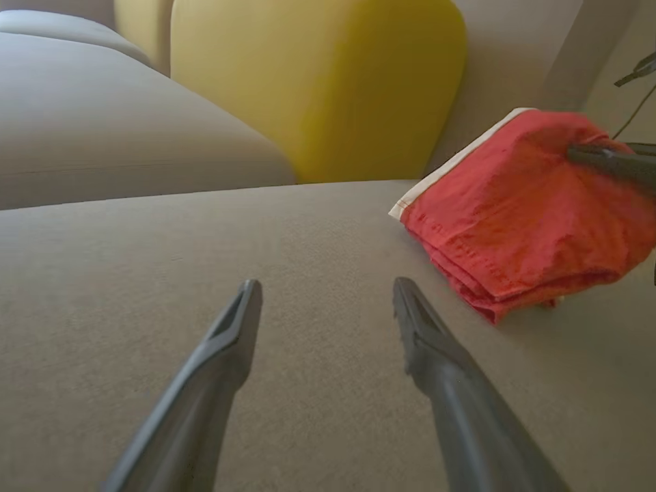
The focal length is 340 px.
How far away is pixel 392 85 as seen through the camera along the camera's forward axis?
2.068ft

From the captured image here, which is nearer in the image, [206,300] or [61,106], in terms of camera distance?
[206,300]

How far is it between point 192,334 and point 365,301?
0.121 metres

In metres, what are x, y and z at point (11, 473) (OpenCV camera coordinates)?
(-0.114, 0.082, 0.113)

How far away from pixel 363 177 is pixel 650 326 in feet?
1.670

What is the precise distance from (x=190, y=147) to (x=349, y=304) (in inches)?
16.94

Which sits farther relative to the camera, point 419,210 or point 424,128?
point 424,128

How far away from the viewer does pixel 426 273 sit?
30.8 centimetres

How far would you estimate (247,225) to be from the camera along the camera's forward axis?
0.985 ft

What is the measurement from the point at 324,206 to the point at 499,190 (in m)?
0.175

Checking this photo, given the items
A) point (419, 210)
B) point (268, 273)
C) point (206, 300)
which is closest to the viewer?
point (206, 300)

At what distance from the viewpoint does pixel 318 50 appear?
58.9cm

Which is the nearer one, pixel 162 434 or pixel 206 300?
pixel 162 434

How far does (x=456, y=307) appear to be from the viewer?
0.909 ft

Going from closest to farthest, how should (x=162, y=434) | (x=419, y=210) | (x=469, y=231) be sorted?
(x=162, y=434) < (x=469, y=231) < (x=419, y=210)

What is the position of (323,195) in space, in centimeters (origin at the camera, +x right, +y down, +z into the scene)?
(-0.5, -6.1, 40.5)

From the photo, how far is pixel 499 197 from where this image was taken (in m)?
0.289

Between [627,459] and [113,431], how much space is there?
28.3 centimetres

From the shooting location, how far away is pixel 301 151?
656mm

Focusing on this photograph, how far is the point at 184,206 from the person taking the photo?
303mm

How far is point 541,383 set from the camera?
0.232m

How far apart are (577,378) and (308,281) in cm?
21.1

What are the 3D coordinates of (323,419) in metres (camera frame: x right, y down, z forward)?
(-0.002, 0.084, 0.163)
